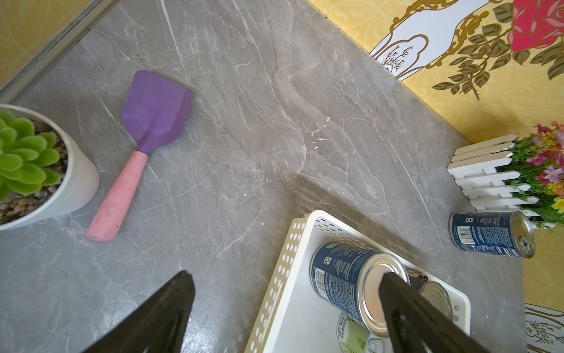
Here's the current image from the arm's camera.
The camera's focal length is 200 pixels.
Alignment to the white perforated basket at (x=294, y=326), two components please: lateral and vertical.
right by 0.017 m, down by 0.240 m

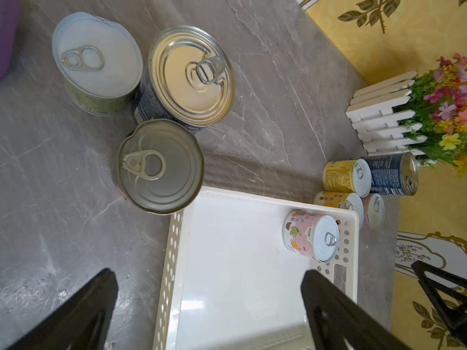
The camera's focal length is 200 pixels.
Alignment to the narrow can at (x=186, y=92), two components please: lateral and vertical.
left by 0.018 m, up by 0.066 m

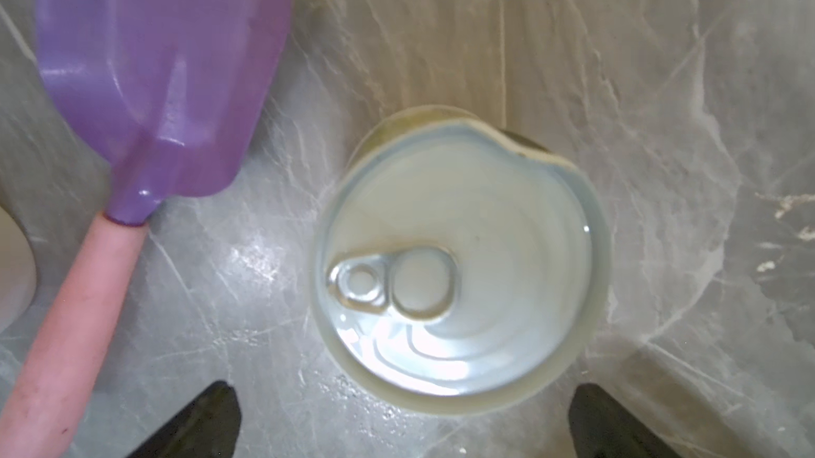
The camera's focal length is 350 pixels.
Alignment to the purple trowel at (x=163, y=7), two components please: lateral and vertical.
left by 0.074 m, up by 0.090 m

